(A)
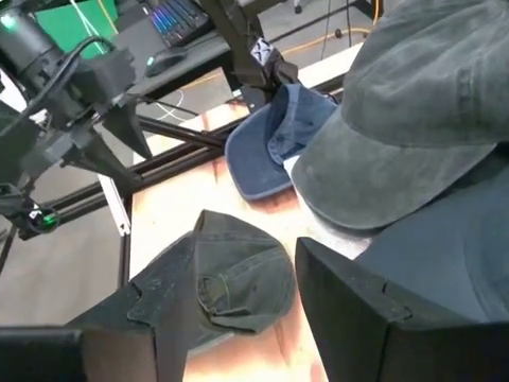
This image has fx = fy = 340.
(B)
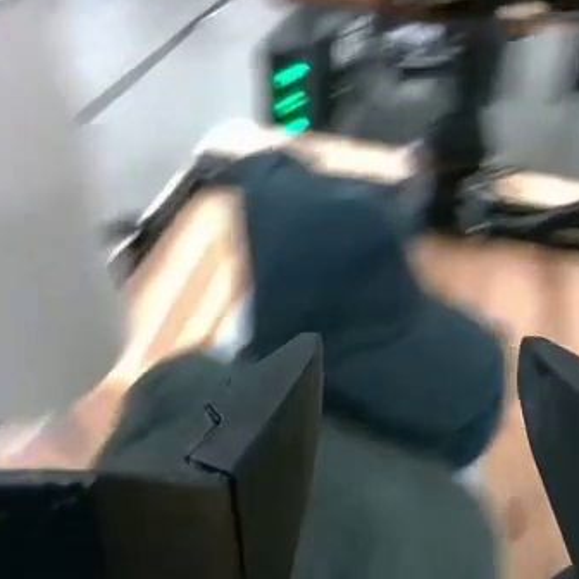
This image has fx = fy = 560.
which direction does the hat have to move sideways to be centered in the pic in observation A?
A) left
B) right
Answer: A
